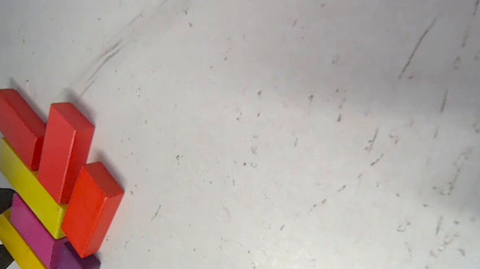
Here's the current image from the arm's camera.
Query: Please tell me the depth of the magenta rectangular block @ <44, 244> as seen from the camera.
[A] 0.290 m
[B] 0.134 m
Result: A
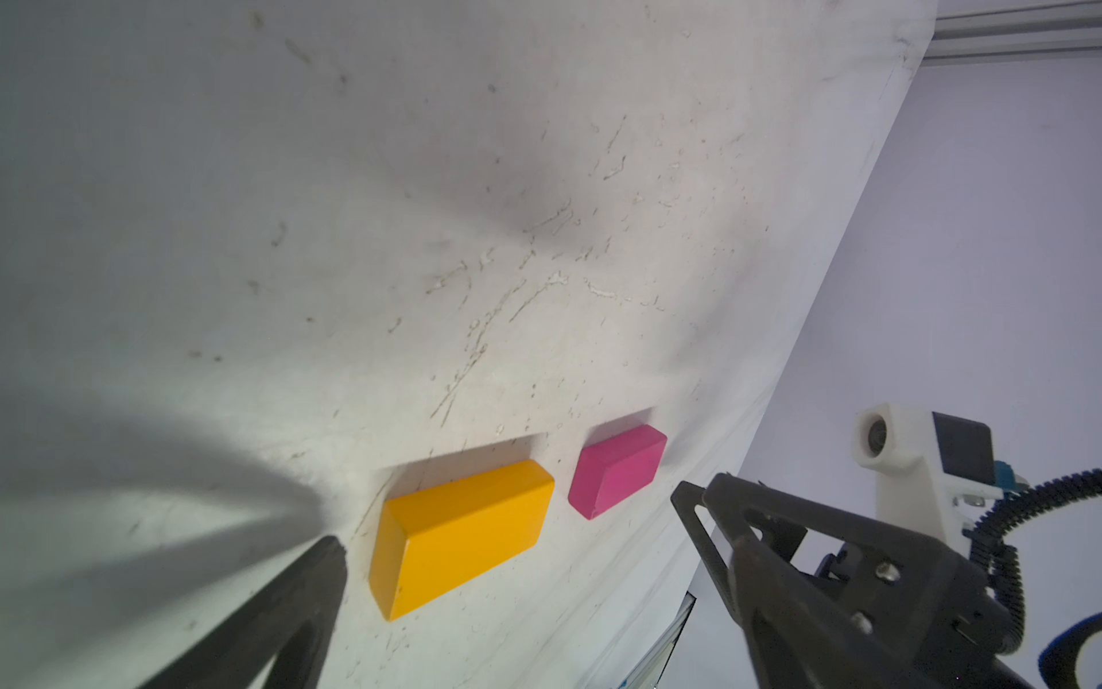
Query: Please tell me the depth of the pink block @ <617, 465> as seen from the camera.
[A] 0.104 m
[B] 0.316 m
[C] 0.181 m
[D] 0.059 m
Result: C
